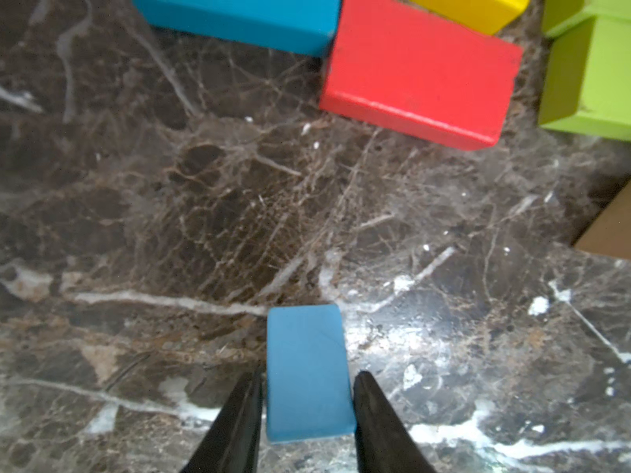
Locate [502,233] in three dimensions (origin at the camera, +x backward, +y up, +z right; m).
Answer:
(-0.112, 0.001, 0.077)

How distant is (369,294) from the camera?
108 millimetres

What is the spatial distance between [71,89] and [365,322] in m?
0.130

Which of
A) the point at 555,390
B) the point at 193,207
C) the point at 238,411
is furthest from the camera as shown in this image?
the point at 555,390

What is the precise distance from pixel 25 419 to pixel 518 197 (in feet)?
0.683

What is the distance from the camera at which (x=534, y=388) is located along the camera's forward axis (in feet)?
0.411

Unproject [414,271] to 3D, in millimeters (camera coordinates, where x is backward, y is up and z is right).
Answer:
(-109, -13, 40)

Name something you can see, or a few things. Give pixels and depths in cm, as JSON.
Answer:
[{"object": "small blue block", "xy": [305, 347], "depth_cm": 9.4}]

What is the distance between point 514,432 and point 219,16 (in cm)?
19.6

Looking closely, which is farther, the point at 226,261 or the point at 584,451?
the point at 584,451

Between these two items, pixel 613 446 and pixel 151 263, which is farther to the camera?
pixel 613 446

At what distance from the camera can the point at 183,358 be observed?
0.100 meters

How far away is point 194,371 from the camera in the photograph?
101 millimetres

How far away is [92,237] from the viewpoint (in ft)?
0.295

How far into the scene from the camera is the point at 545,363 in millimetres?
124

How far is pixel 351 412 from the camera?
0.084 m

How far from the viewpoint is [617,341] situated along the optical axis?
128mm

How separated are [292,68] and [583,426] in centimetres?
20.1
